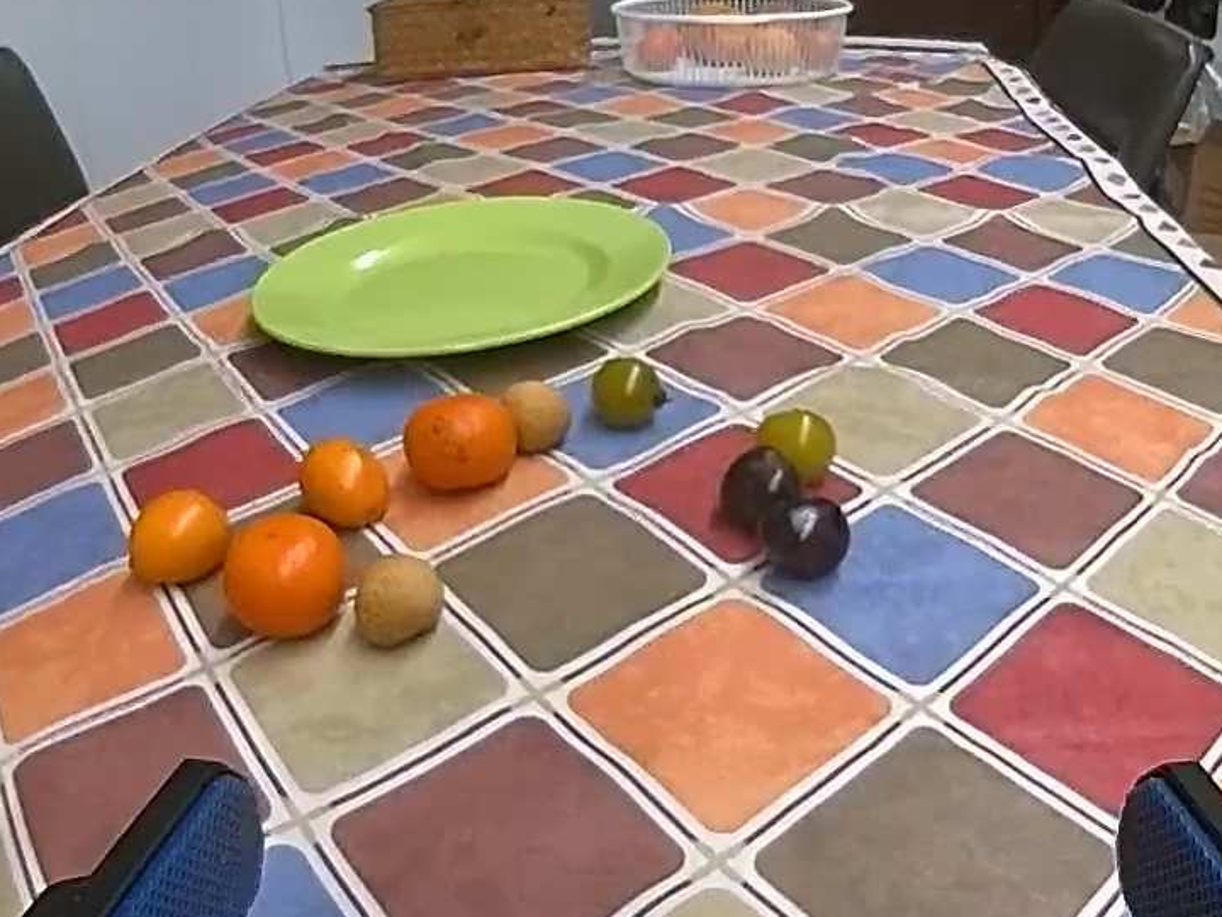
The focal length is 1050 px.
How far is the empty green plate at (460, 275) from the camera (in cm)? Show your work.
True span ≈ 22.1 cm
Edges: (250, 315), (667, 239)
Span in the image = √((667 − 250)² + (315 − 239)²) = 424 px
Depth = focal length × true span / span in the image = 1050 × 22.1 / 424 = 54.7 cm
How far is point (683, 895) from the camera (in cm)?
22.6
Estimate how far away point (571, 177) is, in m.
0.737
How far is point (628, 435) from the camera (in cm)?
41.0
